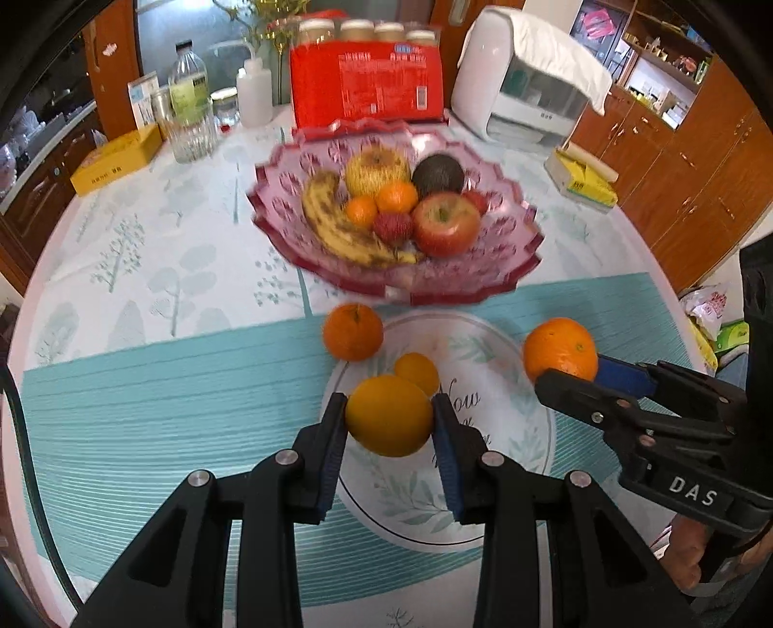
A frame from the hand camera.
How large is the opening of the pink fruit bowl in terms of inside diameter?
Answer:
260 millimeters.
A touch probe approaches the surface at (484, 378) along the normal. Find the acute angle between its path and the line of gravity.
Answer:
0 degrees.
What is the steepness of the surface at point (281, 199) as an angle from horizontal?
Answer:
47 degrees.
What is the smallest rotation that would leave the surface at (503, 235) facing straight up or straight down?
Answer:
46 degrees.
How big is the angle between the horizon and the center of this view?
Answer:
58 degrees.
